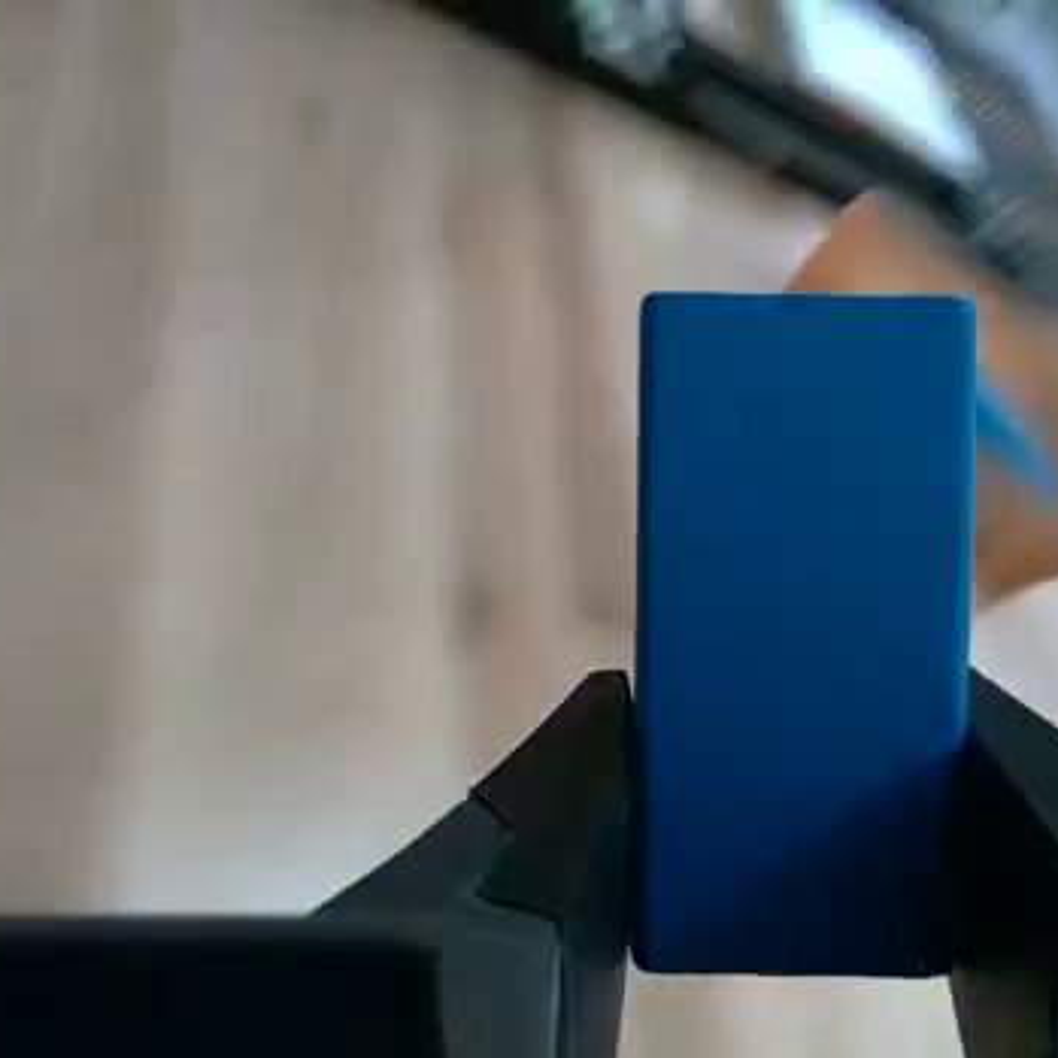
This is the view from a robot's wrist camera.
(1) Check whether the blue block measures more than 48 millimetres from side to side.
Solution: no
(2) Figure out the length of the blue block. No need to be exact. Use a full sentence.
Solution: The longest side of the blue block is approximately 61 millimetres.
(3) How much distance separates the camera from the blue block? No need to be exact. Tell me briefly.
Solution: The blue block sits 88 millimetres from the camera.
